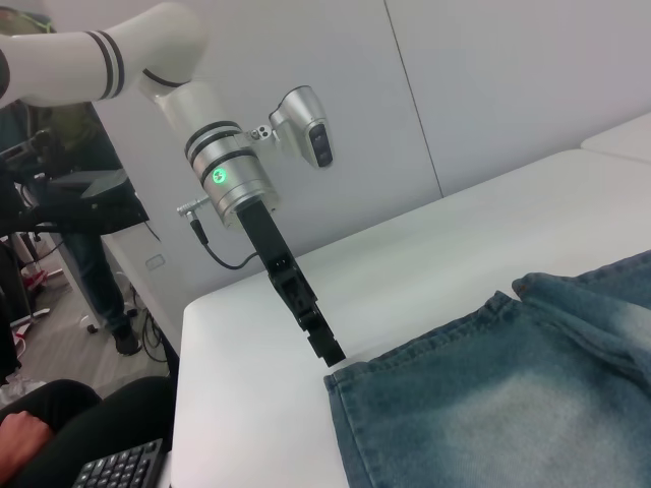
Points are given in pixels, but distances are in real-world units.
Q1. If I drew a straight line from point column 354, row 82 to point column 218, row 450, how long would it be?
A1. ~512 millimetres

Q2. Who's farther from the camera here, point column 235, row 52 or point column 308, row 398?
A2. It would be point column 235, row 52.

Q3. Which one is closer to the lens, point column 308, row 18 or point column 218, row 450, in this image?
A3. I'd say point column 218, row 450.

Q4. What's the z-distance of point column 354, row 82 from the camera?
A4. Looks like 819 millimetres.

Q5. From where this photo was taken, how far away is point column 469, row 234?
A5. Looks like 731 millimetres.

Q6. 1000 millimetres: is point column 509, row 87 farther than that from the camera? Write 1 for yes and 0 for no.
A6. 0

